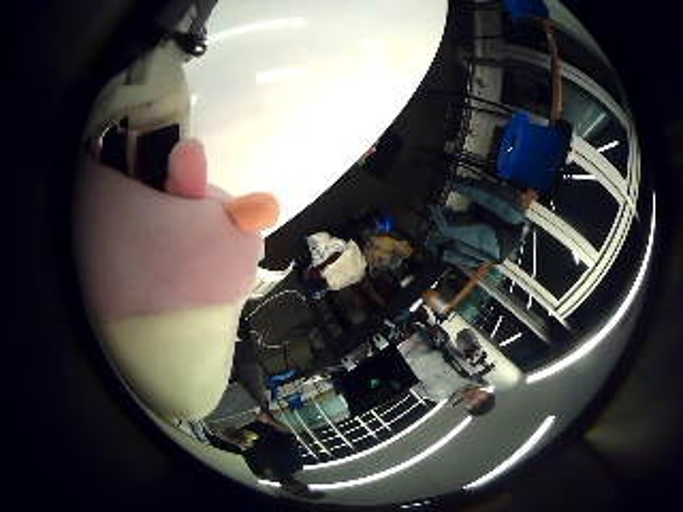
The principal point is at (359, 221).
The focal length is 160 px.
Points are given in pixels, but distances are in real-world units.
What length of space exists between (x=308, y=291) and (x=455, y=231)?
3.538 feet

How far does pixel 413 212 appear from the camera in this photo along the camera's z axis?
1.844m

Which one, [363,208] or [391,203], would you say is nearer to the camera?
[363,208]

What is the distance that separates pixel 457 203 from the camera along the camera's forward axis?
194.0cm

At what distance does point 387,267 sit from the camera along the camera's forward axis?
4.425 ft

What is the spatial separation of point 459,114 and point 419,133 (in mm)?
803

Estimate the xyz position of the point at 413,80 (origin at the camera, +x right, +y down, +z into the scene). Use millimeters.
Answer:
(84, -233, 204)

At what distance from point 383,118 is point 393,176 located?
1188 millimetres

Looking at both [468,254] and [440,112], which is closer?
[468,254]

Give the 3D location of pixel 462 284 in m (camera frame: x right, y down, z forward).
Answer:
(1.880, 1.234, 2.584)

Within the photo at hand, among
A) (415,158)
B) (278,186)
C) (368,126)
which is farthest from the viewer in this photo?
(415,158)

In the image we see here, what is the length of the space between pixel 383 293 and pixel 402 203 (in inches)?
37.19

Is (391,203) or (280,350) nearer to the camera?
(391,203)

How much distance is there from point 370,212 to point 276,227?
1221mm

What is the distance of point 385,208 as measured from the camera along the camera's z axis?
150.8 cm

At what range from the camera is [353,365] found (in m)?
0.661

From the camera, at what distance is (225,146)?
0.127 m

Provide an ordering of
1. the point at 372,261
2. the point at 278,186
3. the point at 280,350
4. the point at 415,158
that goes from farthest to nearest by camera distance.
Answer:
the point at 280,350 → the point at 415,158 → the point at 372,261 → the point at 278,186

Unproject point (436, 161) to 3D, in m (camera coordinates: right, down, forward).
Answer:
(0.821, -0.651, 1.620)

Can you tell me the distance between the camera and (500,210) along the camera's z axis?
846 mm

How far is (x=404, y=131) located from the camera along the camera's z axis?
3.899 ft

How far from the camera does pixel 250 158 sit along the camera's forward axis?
15.1 centimetres

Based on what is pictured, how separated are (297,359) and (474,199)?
408.8cm
